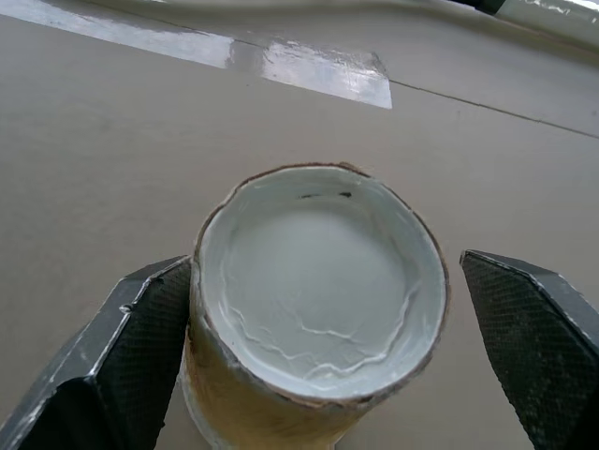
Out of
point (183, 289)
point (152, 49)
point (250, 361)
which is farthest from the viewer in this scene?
point (152, 49)

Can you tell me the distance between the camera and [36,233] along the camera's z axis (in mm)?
136

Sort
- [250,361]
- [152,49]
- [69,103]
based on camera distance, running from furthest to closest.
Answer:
[152,49] > [69,103] > [250,361]

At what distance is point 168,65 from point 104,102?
45mm

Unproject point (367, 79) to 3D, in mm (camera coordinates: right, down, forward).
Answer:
(46, -93, 237)

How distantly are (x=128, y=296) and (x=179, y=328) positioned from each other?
0.020m

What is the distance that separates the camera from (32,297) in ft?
0.401

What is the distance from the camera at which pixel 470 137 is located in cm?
22.4

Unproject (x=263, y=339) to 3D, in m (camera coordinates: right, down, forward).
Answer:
(-0.006, 0.023, 0.074)

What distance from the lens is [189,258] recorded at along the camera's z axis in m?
0.096

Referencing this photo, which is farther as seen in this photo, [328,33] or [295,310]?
[328,33]

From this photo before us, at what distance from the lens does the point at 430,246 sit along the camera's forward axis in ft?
0.260

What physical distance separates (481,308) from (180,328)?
2.95 inches

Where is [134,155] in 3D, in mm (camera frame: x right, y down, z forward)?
(-72, -31, 165)

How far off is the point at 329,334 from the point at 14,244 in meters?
0.124

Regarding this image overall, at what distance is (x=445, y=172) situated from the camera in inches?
7.91

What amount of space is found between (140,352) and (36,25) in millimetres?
224

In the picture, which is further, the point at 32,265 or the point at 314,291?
the point at 32,265

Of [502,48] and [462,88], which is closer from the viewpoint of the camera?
[462,88]

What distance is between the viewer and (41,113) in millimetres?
170

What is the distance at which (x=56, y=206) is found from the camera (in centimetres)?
14.4

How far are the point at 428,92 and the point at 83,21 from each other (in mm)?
217

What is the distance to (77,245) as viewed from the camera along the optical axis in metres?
0.136
